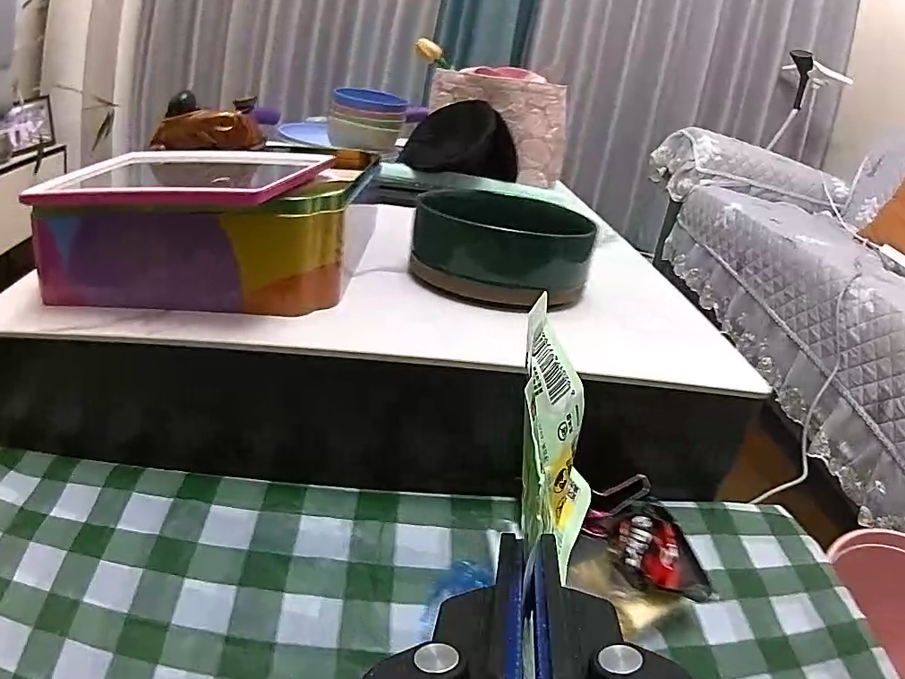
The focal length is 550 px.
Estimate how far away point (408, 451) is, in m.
0.34
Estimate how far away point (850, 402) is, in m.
0.89
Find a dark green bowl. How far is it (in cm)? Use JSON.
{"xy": [482, 246], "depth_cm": 36.2}
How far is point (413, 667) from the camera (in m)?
0.07
